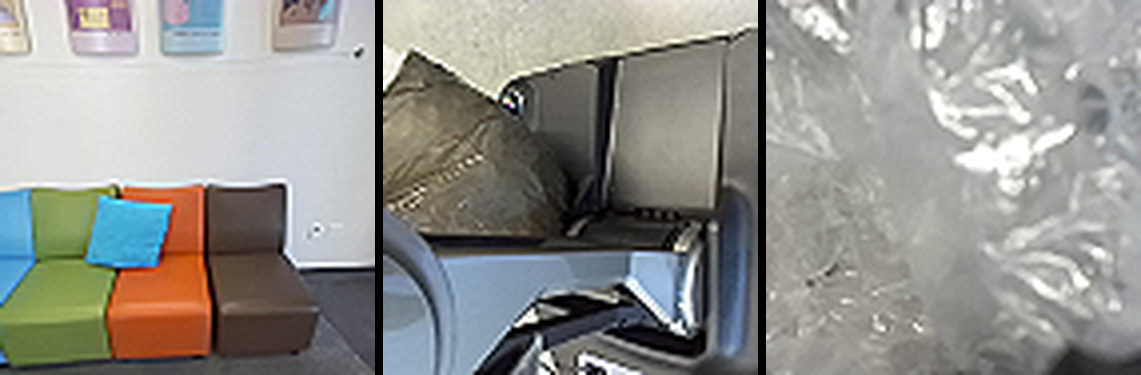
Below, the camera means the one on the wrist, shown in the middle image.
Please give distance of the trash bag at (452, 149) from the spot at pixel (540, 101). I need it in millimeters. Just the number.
253
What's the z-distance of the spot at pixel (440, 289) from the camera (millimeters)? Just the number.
164
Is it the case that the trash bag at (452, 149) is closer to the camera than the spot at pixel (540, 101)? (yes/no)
yes
